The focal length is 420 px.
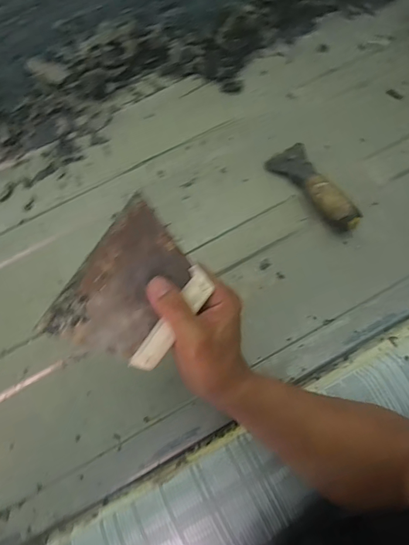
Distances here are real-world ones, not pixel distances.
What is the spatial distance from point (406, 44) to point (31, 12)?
2.098 ft

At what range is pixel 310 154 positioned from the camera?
566 millimetres

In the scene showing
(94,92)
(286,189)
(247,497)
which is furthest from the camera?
(94,92)

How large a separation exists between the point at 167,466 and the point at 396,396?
257mm

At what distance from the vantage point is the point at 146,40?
65.2 centimetres

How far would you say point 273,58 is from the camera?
2.109 feet

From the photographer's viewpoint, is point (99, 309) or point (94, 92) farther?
point (94, 92)

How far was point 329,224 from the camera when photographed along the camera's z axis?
0.524 m

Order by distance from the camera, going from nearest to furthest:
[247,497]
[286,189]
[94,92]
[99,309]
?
[99,309], [247,497], [286,189], [94,92]

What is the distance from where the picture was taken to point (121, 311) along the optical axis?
0.353 metres

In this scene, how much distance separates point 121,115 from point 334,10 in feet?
1.286

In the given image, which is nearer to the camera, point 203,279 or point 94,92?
point 203,279

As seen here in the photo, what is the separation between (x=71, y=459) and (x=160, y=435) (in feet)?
0.315

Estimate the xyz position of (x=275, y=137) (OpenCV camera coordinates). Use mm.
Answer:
(99, -189, 583)

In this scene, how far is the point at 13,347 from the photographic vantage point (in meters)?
0.489

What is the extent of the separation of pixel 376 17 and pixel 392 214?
1.241ft

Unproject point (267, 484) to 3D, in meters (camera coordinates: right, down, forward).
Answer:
(0.064, 0.216, 0.423)

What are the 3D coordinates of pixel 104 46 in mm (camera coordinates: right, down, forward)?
(-153, -343, 632)

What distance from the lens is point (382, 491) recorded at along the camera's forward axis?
1.163 ft

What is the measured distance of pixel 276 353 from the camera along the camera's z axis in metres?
0.464

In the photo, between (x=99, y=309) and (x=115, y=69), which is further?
(x=115, y=69)

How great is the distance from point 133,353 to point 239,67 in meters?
0.492

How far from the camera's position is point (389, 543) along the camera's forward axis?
329 millimetres
